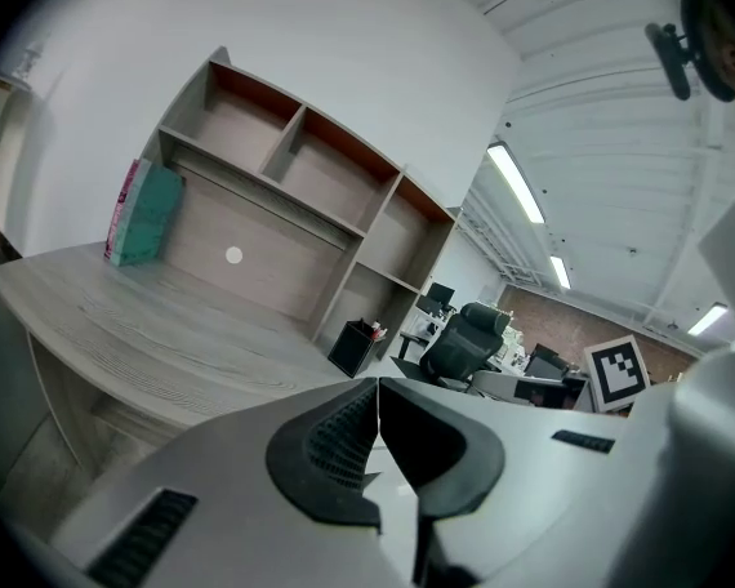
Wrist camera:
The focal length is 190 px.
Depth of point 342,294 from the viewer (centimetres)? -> 67.0 centimetres
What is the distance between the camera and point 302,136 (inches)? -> 18.2 inches
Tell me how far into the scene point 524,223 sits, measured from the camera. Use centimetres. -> 265.0 centimetres
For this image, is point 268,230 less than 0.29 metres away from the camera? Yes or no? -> No
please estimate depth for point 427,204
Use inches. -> 23.0 inches
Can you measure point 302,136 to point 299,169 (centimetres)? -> 10.7 centimetres
